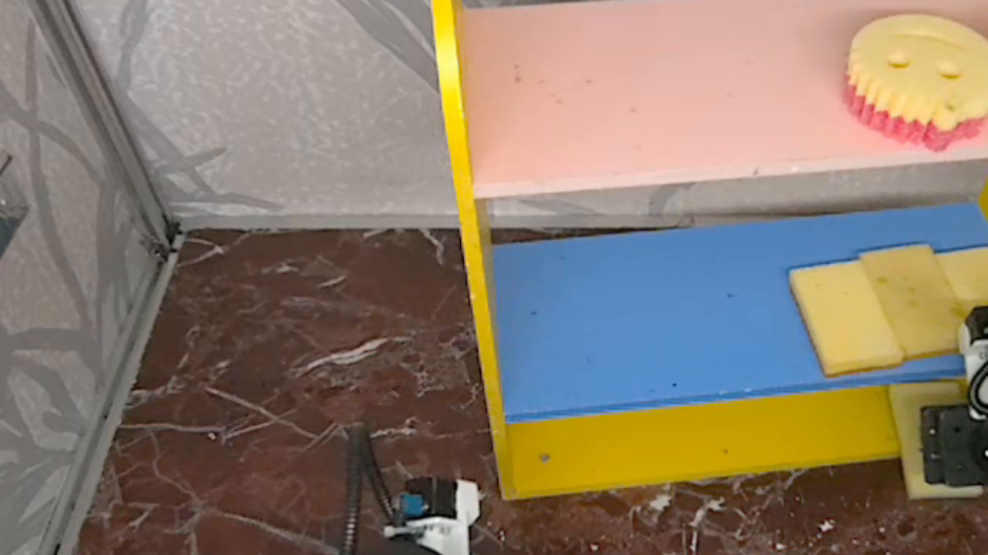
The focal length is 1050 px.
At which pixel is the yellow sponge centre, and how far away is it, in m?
(918, 301), 0.950 m
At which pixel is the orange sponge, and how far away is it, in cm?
(841, 307), 95.2 cm
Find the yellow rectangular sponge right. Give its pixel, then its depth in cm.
(987, 278), 97.1 cm
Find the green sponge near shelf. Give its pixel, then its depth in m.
(901, 400), 1.030 m
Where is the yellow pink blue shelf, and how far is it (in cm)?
(644, 196), 126.7 cm
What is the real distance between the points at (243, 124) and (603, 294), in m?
0.48
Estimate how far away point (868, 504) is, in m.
1.00
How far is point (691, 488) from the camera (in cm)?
101.5
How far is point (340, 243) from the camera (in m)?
1.23
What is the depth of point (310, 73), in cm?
112.1
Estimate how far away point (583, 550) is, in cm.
97.4
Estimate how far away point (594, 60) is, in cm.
77.9
